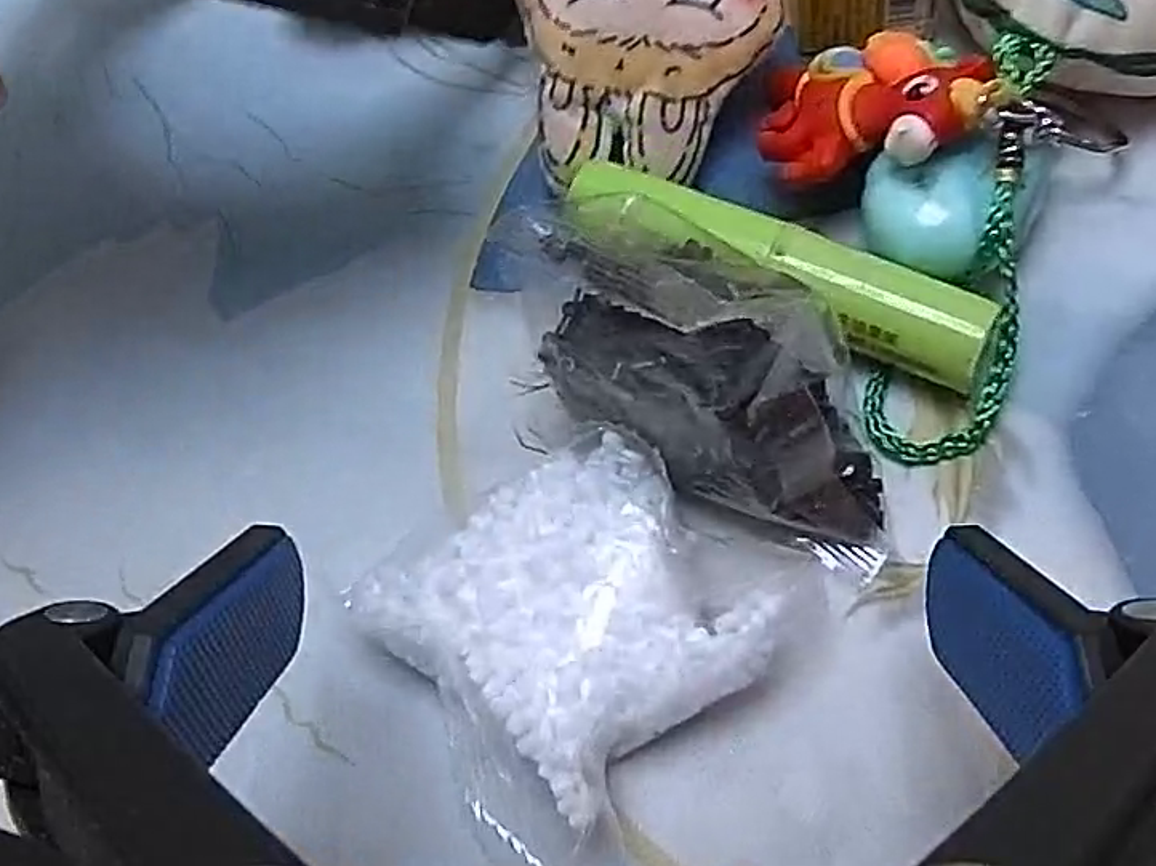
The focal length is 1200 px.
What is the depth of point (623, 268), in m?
0.195
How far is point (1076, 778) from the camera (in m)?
0.067
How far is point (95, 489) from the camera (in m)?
0.213
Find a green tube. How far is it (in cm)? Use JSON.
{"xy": [908, 322], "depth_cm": 19.7}
